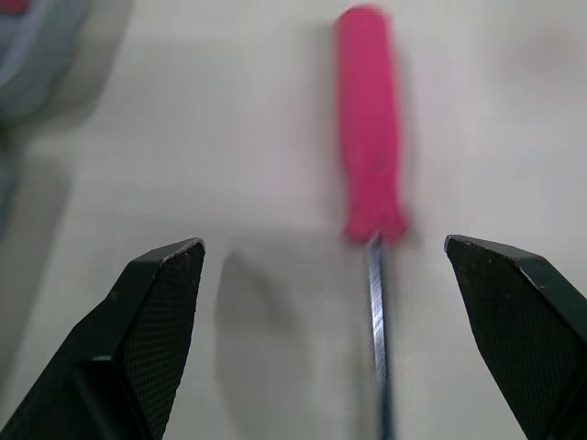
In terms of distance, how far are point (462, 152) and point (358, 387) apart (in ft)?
0.268

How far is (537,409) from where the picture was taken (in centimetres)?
6.4

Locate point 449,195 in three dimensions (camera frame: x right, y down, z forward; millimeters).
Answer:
(50, -8, 114)

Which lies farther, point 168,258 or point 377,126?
point 377,126

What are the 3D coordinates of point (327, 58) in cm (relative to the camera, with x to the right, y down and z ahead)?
(1.3, -6.0, 13.3)

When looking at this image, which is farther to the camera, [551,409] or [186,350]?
[186,350]

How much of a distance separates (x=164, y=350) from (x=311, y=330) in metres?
0.046

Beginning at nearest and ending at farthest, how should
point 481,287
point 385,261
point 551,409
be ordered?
point 551,409, point 481,287, point 385,261

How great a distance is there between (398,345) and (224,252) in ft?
0.188

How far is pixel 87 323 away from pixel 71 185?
0.072 meters

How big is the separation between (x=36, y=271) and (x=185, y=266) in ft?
0.183

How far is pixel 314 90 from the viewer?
0.420ft

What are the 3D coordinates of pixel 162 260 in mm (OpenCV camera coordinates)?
(-27, 8, 73)

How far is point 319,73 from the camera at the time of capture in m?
0.130

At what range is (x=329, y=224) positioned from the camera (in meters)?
0.113

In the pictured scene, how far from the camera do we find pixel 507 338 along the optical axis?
7.2 cm

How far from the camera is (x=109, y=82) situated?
128 mm

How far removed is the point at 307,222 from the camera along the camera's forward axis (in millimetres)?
114

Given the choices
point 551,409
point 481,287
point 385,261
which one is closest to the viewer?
point 551,409

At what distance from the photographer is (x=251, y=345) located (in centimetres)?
10.3

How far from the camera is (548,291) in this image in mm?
63

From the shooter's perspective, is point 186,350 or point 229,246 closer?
point 186,350
